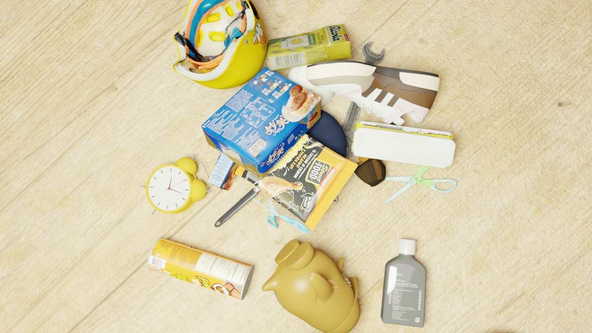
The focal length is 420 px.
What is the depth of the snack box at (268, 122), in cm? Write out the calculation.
Edge pixels: (298, 84), (227, 156)
True size across the line of sight ≈ 21.0 cm
Size in the image = √((298 − 227)² + (156 − 84)²) = 101 px
Distance from the camera = focal length × true size ÷ size in the image = 420 × 21.0 ÷ 101 = 87.3 cm
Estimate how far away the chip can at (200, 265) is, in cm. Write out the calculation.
Edge pixels: (149, 252), (249, 283)
True size across the line of sight ≈ 22.7 cm
Size in the image = √((249 − 149)² + (283 − 252)²) = 105 px
Distance from the camera = focal length × true size ÷ size in the image = 420 × 22.7 ÷ 105 = 90.8 cm
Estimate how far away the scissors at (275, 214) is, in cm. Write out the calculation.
Edge pixels: (252, 198), (309, 232)
True size across the line of sight ≈ 13.8 cm
Size in the image = √((309 − 252)² + (232 − 198)²) = 66 px
Distance from the camera = focal length × true size ÷ size in the image = 420 × 13.8 ÷ 66 = 87.8 cm
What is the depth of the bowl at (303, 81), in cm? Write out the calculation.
Edge pixels: (291, 67), (331, 99)
True size across the line of sight ≈ 11.2 cm
Size in the image = √((331 − 291)² + (99 − 67)²) = 51 px
Distance from the camera = focal length × true size ÷ size in the image = 420 × 11.2 ÷ 51 = 92.2 cm
